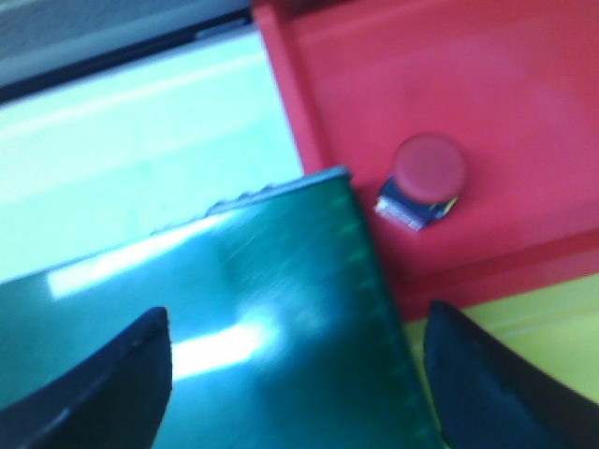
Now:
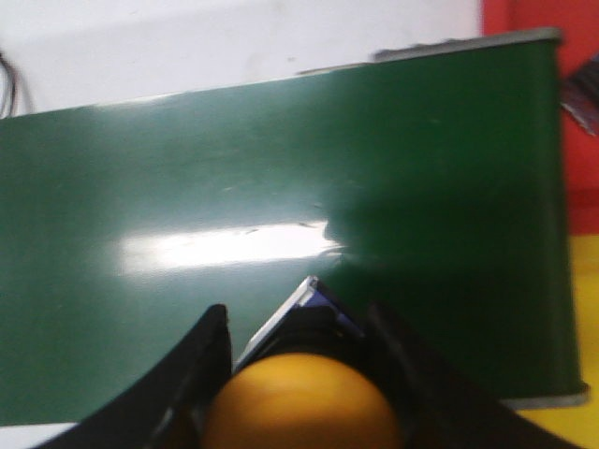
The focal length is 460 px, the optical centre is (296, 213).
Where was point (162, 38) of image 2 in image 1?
[56, 201]
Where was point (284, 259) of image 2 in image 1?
hidden
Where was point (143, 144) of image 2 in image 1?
[31, 310]
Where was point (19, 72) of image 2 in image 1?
out of view
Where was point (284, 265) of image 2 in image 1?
hidden
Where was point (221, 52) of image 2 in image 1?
[110, 205]
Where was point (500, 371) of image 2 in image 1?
out of view
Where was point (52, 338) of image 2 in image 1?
out of view
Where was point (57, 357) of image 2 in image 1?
out of view
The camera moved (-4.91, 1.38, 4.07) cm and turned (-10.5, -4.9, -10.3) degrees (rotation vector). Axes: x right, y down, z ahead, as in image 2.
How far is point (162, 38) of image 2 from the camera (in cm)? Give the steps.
Match in image 1: (56, 201)
Lens distortion: small
With the camera's turn undone = (56, 201) rotated by (10.5, 4.9, 10.3) degrees = (111, 79)
Disparity in x = 111 - 162 = -51 px
Pixels from centre = 111 - 296 = -185 px
Depth = (focal length * move right - pixels from centre * move ahead) / disparity = (460 * (-4.91) - (-185) * 4.07) / (-51) = (-2258.6 - (-752.95)) / (-51) = -1505.65 / (-51) = 29.5 cm
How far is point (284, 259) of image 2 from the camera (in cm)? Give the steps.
Match in image 1: hidden, so can't triangulate
Depth ~ 20.6 cm
